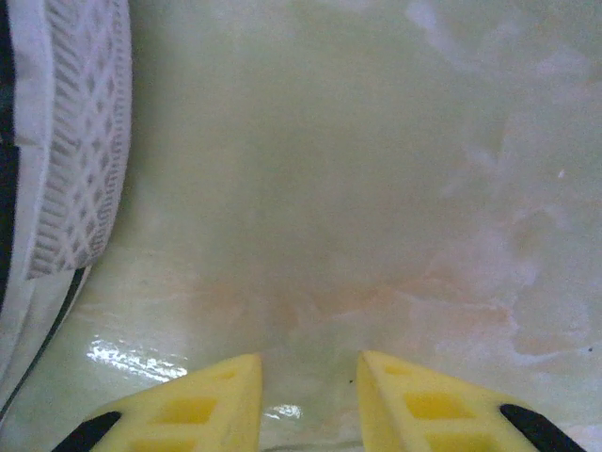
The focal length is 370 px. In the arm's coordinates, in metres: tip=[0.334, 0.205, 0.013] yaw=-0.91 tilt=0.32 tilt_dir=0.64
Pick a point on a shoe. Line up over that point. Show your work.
Shoe: at (66, 51)
Where the gripper would land: (310, 366)
Gap right in the image ~ -0.038 m
Gap up in the image ~ 0.070 m
Image right, in the arm's axes = (cos(yaw), sin(yaw)) = (cos(-0.91), sin(-0.91)) = (0.614, -0.790)
Image up, in the arm's axes = (-sin(yaw), cos(yaw)) = (0.790, 0.614)
Move = gap right * image right + gap up * image up = -0.038 * (0.614, -0.790) + 0.070 * (0.790, 0.614) = (0.032, 0.073) m
Goal = tip + move = (0.334, 0.205) + (0.032, 0.073) = (0.366, 0.278) m
Distance to move = sqrt(0.032**2 + 0.073**2) = 0.080 m
Already lined up (within 0.02 m)? 0.080 >= 0.02, so no
